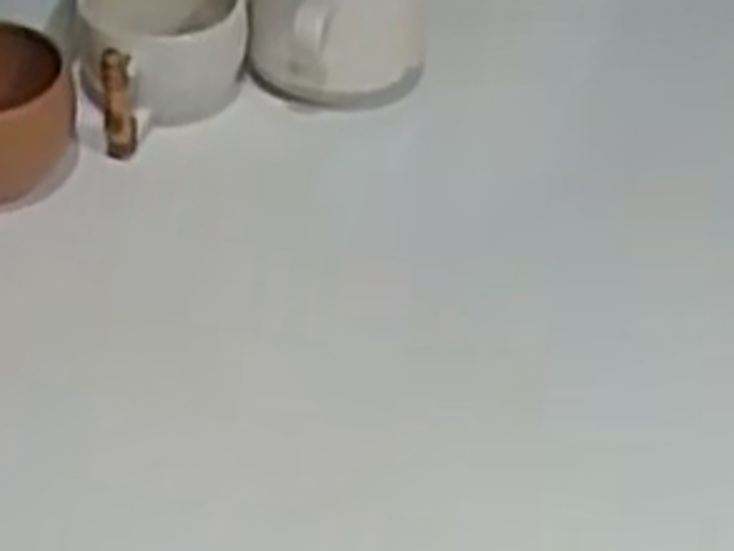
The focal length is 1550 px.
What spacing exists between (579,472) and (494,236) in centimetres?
14.2

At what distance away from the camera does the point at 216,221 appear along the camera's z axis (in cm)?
78.9

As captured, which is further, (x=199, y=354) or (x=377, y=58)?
(x=199, y=354)

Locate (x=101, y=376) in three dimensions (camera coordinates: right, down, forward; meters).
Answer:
(-0.147, 0.056, 0.856)

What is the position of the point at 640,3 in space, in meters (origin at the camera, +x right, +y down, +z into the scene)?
(0.159, -0.158, 0.902)

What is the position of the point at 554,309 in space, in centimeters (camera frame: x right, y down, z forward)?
(10.5, 1.9, 87.1)

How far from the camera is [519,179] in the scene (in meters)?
0.820

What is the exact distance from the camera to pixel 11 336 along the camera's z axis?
0.853 m

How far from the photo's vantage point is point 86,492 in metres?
0.904

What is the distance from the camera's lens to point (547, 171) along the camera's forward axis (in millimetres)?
834

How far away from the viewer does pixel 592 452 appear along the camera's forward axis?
0.864 m

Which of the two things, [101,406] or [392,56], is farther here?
[101,406]

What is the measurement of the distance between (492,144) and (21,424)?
31.3cm

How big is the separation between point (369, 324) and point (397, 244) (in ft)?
0.148

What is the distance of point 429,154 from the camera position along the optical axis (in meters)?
0.804

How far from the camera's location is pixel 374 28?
749 millimetres

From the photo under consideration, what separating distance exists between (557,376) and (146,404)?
0.229 metres

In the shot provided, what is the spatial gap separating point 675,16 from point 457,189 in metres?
0.186

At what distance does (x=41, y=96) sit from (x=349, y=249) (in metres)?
0.203

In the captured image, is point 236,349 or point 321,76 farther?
point 236,349

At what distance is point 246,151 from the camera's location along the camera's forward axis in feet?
2.537
